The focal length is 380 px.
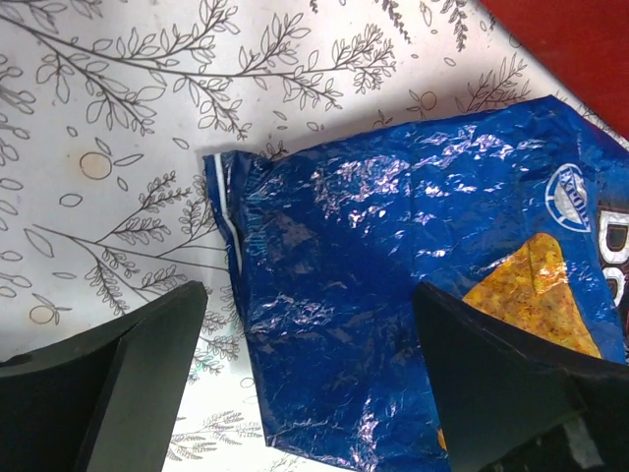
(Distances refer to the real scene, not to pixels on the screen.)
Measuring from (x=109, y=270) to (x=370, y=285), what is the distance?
9.2 cm

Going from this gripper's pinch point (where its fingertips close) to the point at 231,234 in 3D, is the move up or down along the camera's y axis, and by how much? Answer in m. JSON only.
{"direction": "up", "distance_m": 0.021}

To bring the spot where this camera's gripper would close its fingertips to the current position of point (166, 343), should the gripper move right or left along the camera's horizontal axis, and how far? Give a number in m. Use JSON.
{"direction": "left", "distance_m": 0.041}

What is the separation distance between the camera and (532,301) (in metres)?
0.146

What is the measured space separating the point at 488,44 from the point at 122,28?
0.495 ft

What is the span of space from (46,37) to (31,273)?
0.238 ft

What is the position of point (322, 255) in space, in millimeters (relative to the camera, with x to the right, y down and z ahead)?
(2, 5, 133)

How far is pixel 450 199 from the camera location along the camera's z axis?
0.463 feet

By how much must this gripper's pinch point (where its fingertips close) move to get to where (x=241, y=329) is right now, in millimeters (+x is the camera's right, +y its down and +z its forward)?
(-29, 19, 15)

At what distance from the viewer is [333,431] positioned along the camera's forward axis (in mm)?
138

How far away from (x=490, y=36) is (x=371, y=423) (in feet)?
0.567

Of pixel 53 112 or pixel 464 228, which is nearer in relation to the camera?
pixel 53 112

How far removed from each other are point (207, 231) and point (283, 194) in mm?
35

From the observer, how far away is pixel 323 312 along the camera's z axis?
13.6cm

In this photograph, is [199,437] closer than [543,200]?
No

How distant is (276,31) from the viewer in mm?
133

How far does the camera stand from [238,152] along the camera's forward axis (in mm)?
136

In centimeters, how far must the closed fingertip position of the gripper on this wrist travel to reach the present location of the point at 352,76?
8.5

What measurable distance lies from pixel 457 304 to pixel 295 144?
0.083m

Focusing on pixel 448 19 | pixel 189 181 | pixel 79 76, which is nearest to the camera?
pixel 79 76

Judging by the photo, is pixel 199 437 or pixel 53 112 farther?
pixel 199 437

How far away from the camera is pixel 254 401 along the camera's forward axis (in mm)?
179

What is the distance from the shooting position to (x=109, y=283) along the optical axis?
135mm

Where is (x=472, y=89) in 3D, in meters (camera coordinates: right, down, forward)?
(0.072, -0.070, 0.176)

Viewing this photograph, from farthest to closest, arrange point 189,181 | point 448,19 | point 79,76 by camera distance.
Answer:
1. point 448,19
2. point 189,181
3. point 79,76

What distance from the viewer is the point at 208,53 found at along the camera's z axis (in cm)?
12.6

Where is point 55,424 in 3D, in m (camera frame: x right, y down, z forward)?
(-0.045, 0.031, 0.065)
